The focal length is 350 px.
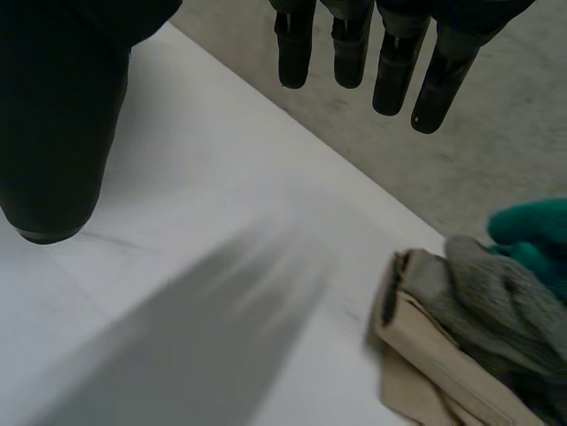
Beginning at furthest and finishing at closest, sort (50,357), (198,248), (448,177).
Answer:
(448,177)
(198,248)
(50,357)

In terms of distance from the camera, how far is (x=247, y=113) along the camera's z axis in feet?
1.837

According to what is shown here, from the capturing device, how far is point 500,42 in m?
0.519

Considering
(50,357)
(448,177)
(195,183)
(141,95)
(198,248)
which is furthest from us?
(448,177)

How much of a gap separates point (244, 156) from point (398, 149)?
32.3cm

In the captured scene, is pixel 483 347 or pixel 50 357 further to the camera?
pixel 483 347

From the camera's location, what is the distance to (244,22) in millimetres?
667

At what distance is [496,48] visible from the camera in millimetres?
523

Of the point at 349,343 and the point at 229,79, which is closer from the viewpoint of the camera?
the point at 349,343

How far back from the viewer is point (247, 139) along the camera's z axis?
0.477m

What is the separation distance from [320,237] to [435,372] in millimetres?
176

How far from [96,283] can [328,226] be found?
0.267m

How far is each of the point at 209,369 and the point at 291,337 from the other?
0.233 feet

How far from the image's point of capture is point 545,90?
515 mm

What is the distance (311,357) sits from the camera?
25.1 cm

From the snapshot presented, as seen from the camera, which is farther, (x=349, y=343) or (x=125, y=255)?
(x=349, y=343)

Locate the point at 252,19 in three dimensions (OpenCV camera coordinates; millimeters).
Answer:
(-54, -361, 660)

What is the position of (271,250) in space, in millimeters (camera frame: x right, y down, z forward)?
(-8, 37, 319)

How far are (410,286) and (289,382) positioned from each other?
118 mm

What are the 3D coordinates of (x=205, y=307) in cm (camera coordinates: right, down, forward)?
(-5.0, 6.6, 23.5)

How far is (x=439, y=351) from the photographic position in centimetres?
24.3

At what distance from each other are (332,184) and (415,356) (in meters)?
0.316

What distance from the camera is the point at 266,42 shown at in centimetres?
66.2
